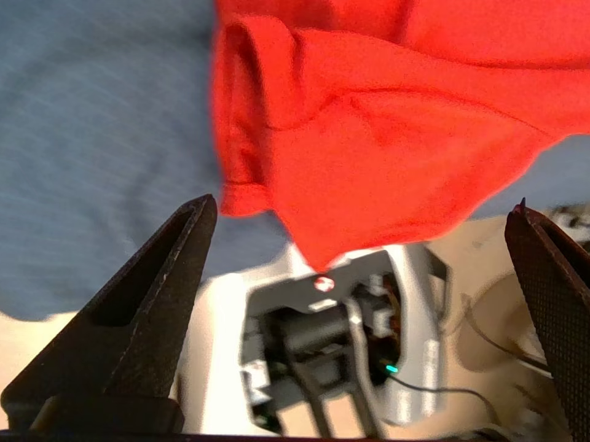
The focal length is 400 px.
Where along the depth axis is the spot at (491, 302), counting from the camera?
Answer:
123.1 centimeters.
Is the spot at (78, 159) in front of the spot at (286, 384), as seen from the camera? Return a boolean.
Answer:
True
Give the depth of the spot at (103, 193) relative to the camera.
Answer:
18.4 centimeters.
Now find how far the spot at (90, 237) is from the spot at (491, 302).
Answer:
128.9 centimeters.
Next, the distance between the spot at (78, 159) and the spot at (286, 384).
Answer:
70.5 centimeters.
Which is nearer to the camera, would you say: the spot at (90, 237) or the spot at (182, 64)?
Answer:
The spot at (182, 64).
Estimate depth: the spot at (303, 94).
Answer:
15.6 centimeters.
